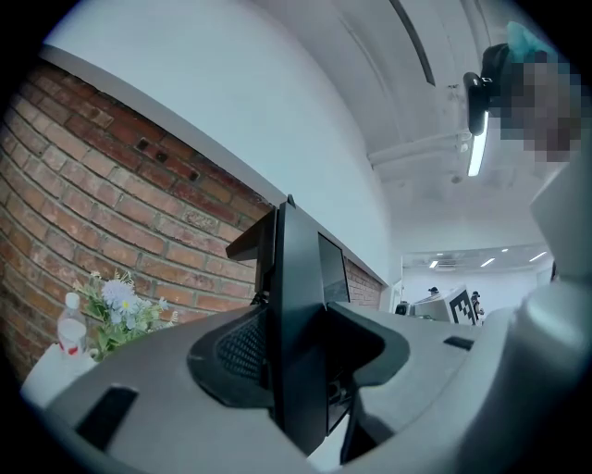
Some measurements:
the depth at the telephone at (x=301, y=315) (centimetres)?
Answer:
9.5 cm
Please report the distance between the lens and point (x=261, y=152). Answer in centimetres.
Answer:
39.7 cm
Point (x=224, y=297) and point (x=300, y=268): which one is nearer to the camera?
Answer:
point (x=300, y=268)
